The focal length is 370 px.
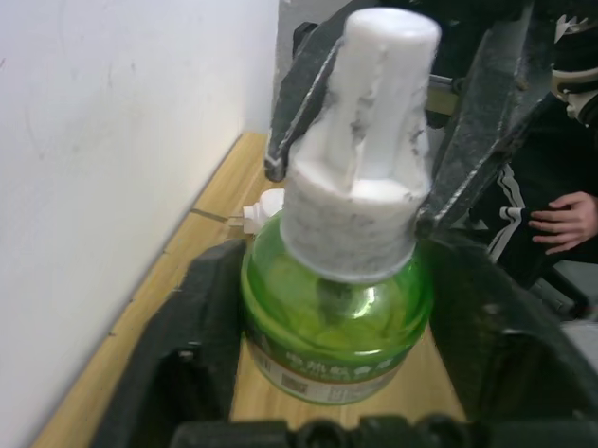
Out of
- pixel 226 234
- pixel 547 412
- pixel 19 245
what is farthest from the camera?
pixel 226 234

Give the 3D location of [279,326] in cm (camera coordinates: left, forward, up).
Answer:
(0.4, 7.2, -2.0)

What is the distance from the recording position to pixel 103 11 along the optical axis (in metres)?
0.239

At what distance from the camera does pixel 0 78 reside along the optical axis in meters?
0.181

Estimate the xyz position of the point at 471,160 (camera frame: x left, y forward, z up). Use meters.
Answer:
(-0.031, 0.067, 0.011)

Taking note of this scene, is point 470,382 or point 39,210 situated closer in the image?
point 470,382

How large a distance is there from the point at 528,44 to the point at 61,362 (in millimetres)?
325

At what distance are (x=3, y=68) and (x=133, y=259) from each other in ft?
0.610

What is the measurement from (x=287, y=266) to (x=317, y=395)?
0.096ft

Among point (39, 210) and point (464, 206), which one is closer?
point (464, 206)

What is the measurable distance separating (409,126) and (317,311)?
3.6 cm

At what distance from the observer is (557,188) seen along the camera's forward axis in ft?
2.819

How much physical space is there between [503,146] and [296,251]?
43 millimetres

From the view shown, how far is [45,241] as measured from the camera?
0.768ft

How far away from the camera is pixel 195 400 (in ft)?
0.213

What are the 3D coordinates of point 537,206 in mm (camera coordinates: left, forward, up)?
(-543, 840, 41)

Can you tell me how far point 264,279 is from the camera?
7.4 centimetres

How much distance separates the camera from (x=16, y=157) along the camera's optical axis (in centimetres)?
20.1

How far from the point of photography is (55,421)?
0.825ft

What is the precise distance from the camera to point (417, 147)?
6.1 cm

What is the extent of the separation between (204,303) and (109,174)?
0.832 feet

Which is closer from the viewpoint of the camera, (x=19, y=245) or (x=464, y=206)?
(x=464, y=206)

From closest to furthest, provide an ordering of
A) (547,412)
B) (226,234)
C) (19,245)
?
(547,412) → (19,245) → (226,234)
